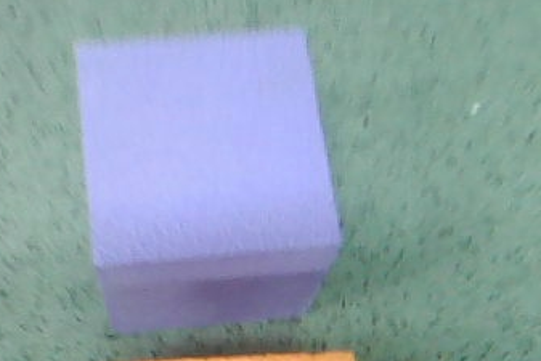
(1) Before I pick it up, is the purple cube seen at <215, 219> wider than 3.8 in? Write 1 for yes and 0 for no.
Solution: 0
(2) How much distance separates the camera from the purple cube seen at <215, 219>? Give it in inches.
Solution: 7.4 in
